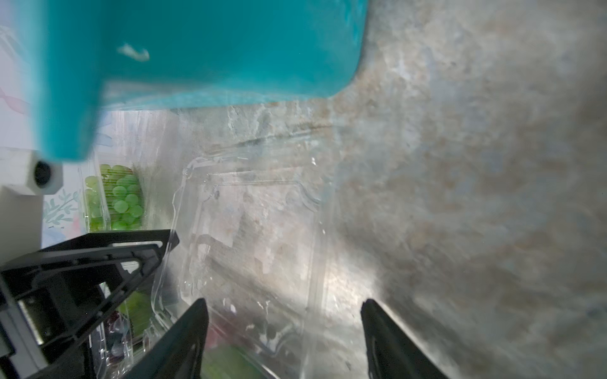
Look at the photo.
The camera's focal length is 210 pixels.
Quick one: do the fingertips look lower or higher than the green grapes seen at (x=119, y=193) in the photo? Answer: lower
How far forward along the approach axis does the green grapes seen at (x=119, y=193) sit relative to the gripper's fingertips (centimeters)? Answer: 25.6
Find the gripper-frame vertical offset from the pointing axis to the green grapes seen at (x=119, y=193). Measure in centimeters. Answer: down by 8.0
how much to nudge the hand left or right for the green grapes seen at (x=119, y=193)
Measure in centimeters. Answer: left by 29.4
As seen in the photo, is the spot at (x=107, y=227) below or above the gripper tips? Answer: above
